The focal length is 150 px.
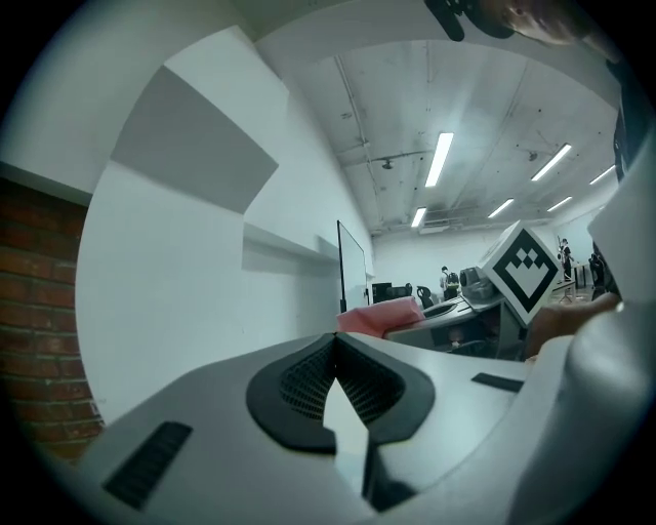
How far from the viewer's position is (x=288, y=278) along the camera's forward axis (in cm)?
96.7

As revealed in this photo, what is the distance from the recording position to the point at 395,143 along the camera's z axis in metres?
1.861

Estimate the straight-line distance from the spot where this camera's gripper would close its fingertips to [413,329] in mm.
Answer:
81

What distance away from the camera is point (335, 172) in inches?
74.11

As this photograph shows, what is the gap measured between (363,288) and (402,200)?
10.289 feet

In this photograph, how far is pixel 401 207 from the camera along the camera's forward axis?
4059 millimetres

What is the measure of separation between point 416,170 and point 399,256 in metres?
2.811

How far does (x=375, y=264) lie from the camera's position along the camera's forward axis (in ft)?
16.227

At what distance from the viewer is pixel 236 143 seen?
0.294 m

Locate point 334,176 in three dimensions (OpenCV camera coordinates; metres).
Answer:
(0.065, -1.040, 1.796)

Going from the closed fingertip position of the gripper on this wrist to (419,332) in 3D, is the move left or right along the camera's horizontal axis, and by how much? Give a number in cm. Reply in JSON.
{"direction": "right", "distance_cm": 8.0}

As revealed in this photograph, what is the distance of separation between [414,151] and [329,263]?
223.1cm

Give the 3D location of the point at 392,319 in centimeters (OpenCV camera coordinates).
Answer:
(7.0, 6.7, 15.8)

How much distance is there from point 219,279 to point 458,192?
5.110 m

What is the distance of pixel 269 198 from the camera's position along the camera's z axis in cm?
62.8

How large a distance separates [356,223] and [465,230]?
4.612 metres

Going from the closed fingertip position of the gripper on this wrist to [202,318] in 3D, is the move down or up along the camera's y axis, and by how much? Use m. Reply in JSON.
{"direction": "down", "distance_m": 0.091}

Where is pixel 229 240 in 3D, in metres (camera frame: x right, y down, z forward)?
(-0.295, -0.056, 0.405)

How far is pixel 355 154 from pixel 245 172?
2.201 m

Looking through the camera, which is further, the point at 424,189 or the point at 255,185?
the point at 424,189

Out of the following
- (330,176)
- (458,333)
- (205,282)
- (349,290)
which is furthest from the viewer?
(330,176)

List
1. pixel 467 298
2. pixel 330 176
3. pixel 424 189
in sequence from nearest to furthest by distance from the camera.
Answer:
pixel 467 298 < pixel 330 176 < pixel 424 189

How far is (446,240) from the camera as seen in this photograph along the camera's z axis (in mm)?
4512

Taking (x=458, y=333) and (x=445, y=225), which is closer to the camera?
(x=458, y=333)

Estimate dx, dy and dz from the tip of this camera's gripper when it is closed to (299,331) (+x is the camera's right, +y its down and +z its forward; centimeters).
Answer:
(-21.3, 44.8, 89.0)

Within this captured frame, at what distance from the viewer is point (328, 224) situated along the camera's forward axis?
135.7 centimetres

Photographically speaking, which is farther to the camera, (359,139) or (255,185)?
(359,139)
